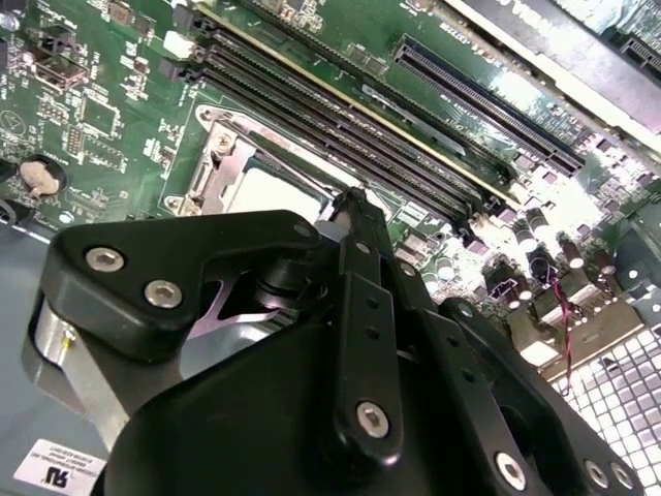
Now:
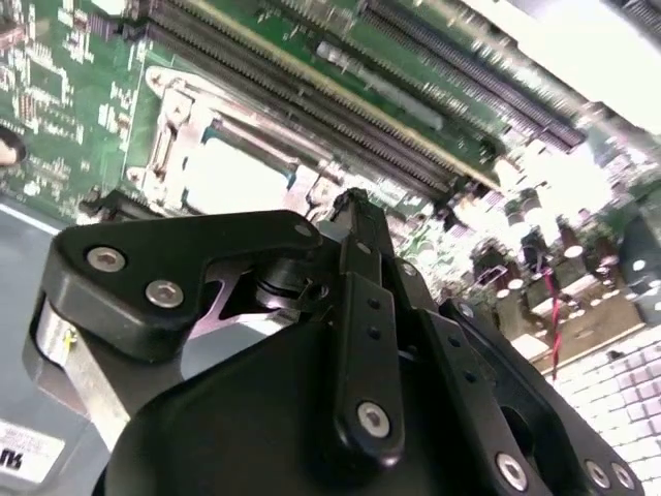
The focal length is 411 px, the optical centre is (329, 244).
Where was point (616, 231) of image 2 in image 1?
[611, 245]
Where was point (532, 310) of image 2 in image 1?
[541, 320]
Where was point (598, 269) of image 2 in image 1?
[598, 278]
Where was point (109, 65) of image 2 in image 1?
[162, 103]
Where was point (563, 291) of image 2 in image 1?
[569, 300]
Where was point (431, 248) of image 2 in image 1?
[448, 265]
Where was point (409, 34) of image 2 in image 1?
[437, 77]
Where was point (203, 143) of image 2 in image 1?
[244, 172]
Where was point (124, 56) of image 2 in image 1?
[177, 95]
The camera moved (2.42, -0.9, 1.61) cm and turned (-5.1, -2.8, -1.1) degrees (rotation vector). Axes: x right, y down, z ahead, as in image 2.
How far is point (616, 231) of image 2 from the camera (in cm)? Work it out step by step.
In image 1: (611, 245)
Lens distortion: small
Without the rotation = (611, 245) rotated by (5.1, 2.8, 1.1) degrees = (643, 214)
Disparity in x = 643 - 616 = 27 px
Pixels from centre = 643 - 329 = 314 px
Depth = (focal length · move right - pixels from centre · move ahead) / disparity = (411 · 2.42 - 314 · 1.61) / 27 = (994.62 - 505.54) / 27 = 489.08 / 27 = 18.1 cm
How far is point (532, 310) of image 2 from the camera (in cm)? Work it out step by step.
In image 1: (541, 320)
Lens distortion: small
Without the rotation = (541, 320) rotated by (5.1, 2.8, 1.1) degrees = (563, 288)
Disparity in x = 563 - 532 = 31 px
Pixels from centre = 563 - 329 = 234 px
Depth = (focal length · move right - pixels from centre · move ahead) / disparity = (411 · 2.42 - 234 · 1.61) / 31 = (994.62 - 376.74) / 31 = 617.88 / 31 = 19.9 cm
